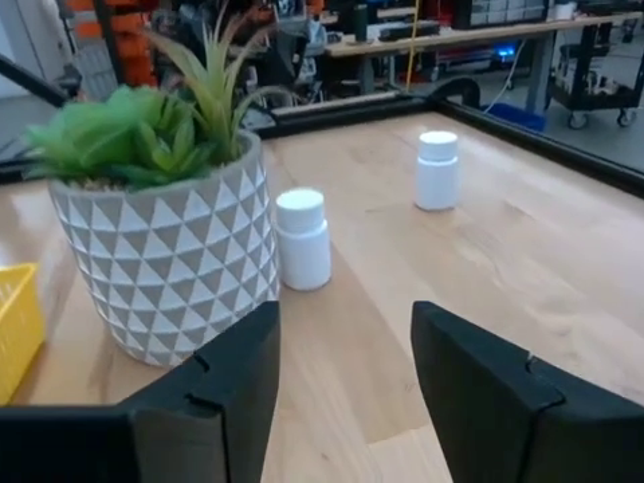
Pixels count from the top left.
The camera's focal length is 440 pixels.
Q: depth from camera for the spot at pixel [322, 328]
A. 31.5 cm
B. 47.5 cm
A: A
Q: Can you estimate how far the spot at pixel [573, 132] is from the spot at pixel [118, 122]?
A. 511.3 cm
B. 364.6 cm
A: B
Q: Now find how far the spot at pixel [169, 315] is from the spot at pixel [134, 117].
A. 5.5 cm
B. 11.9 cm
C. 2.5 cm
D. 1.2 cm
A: B
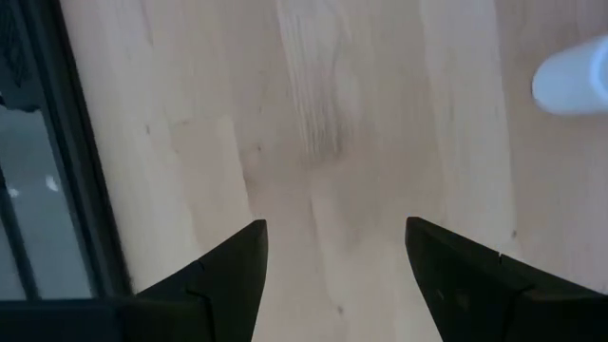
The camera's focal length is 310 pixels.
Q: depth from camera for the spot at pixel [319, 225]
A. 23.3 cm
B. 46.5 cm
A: A
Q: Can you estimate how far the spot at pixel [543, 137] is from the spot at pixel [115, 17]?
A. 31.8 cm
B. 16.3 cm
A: A
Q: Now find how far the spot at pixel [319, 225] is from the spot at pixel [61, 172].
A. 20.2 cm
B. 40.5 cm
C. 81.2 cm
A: A
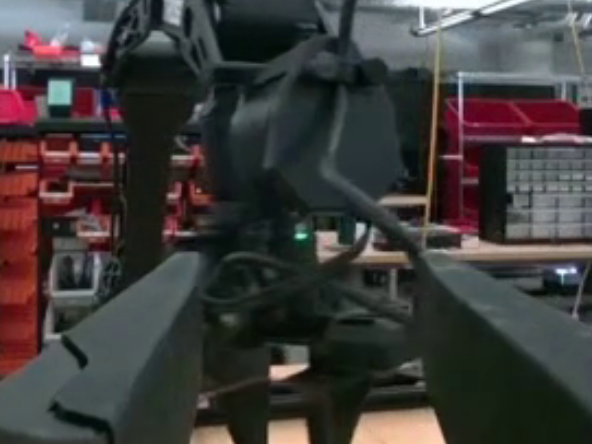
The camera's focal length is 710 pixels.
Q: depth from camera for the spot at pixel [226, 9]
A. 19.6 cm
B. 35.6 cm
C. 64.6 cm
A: B
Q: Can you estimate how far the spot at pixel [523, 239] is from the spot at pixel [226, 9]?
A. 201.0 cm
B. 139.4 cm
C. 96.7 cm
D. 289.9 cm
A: D
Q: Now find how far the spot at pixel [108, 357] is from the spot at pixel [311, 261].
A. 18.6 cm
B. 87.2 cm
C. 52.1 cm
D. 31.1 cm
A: D
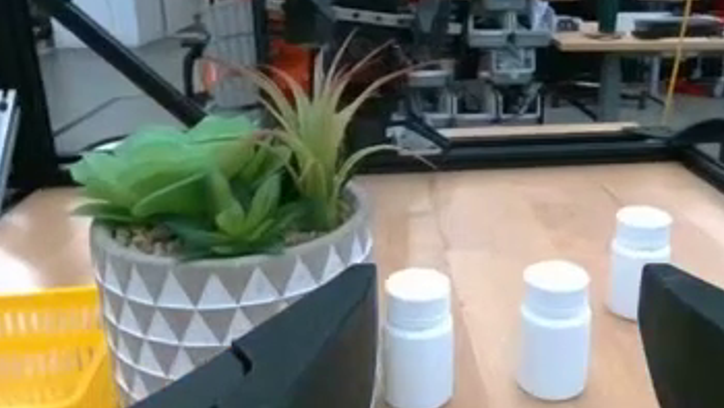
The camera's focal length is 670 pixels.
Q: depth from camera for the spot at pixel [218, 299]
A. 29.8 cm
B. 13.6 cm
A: A
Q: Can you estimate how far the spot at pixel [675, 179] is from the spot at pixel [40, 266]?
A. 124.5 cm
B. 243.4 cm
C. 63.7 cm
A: C
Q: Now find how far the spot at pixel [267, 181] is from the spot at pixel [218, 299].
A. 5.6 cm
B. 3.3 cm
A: A
